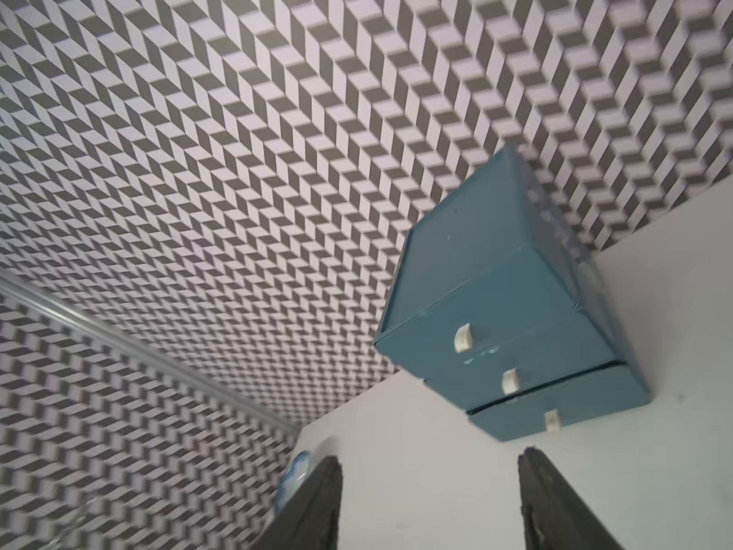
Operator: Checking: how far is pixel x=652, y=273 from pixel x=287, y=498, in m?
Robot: 0.770m.
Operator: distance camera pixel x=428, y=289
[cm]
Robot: 26.5cm.
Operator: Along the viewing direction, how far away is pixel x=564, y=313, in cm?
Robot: 21.1cm.
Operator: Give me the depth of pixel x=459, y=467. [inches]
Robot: 15.5in.
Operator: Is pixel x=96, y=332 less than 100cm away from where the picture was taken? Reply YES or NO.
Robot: YES.
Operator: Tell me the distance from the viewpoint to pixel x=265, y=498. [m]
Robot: 0.826m.
